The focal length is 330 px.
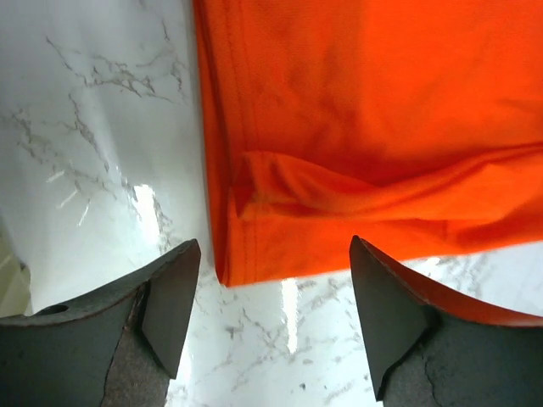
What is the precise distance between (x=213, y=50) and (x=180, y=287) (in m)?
0.10

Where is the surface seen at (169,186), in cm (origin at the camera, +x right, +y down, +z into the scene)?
(-5.7, -1.0, 17.7)

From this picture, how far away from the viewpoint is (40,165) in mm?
153

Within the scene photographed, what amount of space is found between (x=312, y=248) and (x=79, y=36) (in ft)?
0.54

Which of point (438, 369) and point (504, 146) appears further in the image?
point (504, 146)

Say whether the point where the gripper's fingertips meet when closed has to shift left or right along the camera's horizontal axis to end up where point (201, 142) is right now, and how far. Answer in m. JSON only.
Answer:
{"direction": "left", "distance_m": 0.037}

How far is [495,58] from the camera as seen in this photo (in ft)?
0.64

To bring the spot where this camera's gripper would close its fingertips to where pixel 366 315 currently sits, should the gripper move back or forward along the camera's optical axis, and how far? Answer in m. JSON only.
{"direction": "back", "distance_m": 0.026}

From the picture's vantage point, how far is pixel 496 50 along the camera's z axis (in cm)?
19.2

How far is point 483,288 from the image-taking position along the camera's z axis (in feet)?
1.04

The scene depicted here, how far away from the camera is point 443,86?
0.630 feet

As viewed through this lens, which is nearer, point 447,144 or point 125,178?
point 125,178

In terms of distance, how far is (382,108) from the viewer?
186 millimetres

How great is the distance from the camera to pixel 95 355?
0.213ft

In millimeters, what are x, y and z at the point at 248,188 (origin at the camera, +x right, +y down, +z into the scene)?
(-14, -8, 163)

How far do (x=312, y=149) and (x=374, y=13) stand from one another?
0.07 metres

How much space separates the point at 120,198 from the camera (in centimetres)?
17.2

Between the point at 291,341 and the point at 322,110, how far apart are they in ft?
0.61

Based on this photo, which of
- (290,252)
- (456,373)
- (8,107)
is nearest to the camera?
(456,373)

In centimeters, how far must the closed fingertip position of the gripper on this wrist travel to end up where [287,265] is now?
6.6

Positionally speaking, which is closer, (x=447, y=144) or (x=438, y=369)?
(x=438, y=369)

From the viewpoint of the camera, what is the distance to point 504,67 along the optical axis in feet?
0.65

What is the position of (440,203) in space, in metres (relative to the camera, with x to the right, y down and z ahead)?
(0.102, -0.001, 0.206)

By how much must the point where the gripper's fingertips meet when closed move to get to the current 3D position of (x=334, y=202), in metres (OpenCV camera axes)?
(0.030, -0.020, 0.011)

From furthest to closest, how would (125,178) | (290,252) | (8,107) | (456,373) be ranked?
(290,252) → (125,178) → (8,107) → (456,373)

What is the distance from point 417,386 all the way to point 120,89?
15.7 cm

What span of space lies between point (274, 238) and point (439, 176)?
0.10 metres
